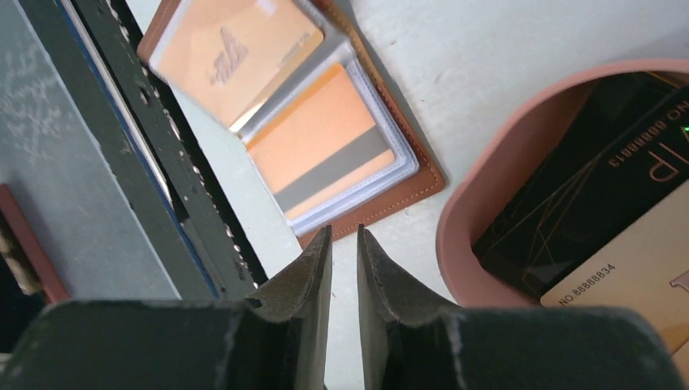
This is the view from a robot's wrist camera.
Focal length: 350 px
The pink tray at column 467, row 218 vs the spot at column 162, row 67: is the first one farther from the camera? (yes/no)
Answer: No.
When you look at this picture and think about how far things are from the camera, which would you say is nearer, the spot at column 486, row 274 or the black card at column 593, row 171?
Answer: The nearer one is the black card at column 593, row 171.
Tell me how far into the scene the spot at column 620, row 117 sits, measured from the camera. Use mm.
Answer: Approximately 109mm.
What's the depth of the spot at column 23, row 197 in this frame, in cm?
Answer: 49.6cm or so.
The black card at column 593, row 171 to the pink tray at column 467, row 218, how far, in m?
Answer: 0.044m or so.
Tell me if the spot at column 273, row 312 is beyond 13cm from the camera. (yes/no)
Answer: No.
